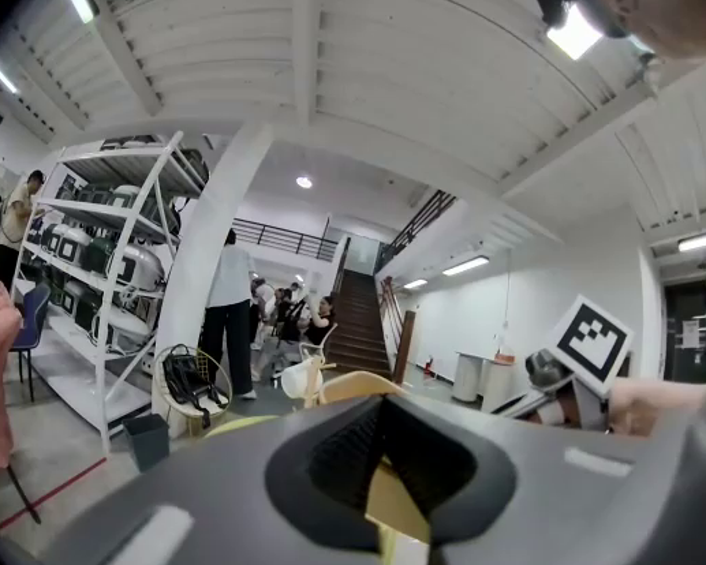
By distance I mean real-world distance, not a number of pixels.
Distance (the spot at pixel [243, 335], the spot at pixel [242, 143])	1.57 meters.
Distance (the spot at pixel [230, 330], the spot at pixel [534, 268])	3.67 meters.
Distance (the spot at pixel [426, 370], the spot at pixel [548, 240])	3.58 meters.
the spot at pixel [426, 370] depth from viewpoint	4.29 meters.
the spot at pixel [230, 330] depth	1.56 meters.
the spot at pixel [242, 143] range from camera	1.45 meters.
